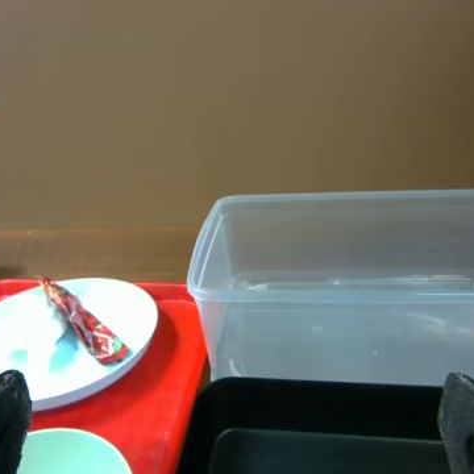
Without moving the shallow black rectangular tray seen at [269, 425], would the gripper need to be moved left to get in line with it? (Y/N) -> N.
For the pale green round bowl seen at [61, 449], the stationary target, which direction must the shallow black rectangular tray seen at [269, 425] be moved horizontally in the image? -> left
